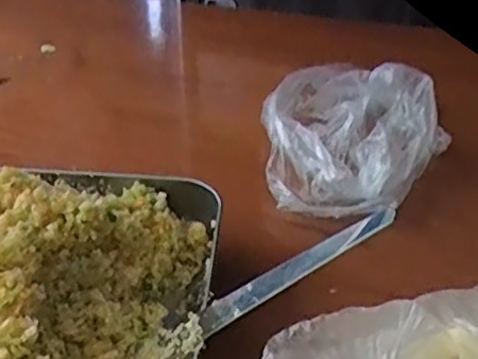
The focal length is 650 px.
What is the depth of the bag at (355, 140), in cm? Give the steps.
Endpoints: (267, 137), (451, 137)
Actual size ≈ 13.7 cm
Size in pixels = 451 - 267 = 184 px
Depth = focal length * actual size / size in pixels = 650 * 13.7 / 184 = 48.4 cm
